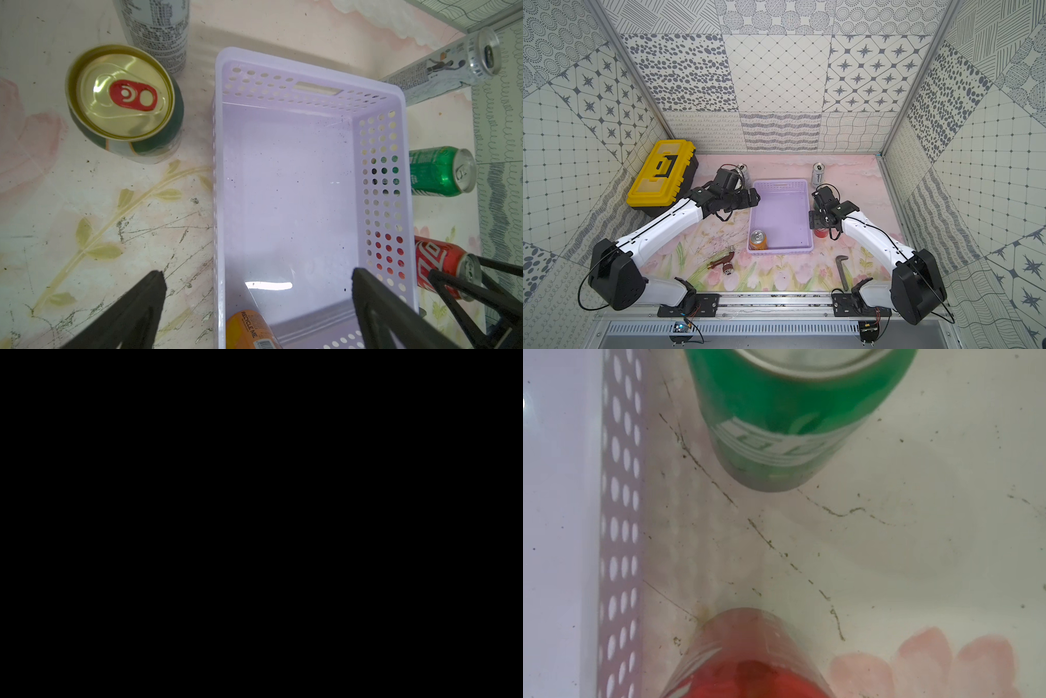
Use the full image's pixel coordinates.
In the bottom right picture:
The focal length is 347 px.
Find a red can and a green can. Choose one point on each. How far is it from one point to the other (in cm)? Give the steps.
Red can: pixel (752, 688), depth ~ 8.8 cm
Green can: pixel (791, 393), depth ~ 8.0 cm
Offset across the image ~ 6.6 cm
Depth offset = 8.8 - 8.0 = 0.8 cm
Straight-line distance = sqrt(offset across the image**2 + depth offset**2) = sqrt(6.6**2 + 0.8**2) = 6.6 cm
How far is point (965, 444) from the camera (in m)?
0.188
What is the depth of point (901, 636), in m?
0.190
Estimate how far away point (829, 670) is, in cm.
19.1
